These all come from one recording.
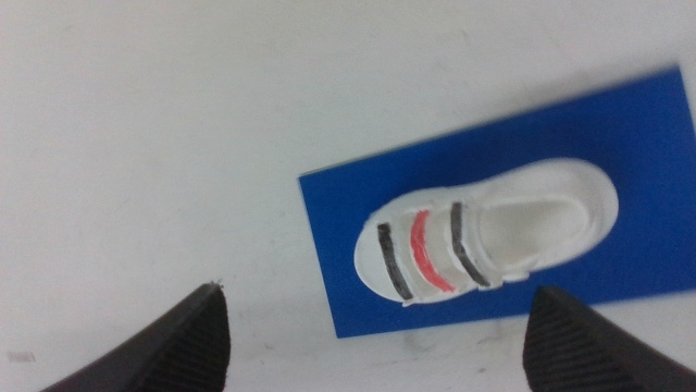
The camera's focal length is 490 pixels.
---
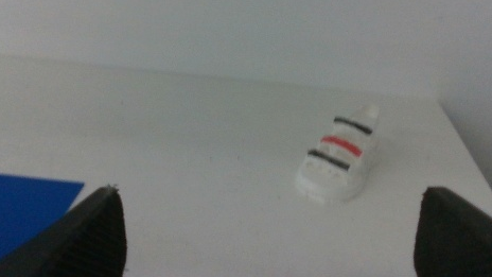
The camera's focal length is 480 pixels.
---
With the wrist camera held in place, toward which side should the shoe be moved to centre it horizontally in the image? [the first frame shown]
left
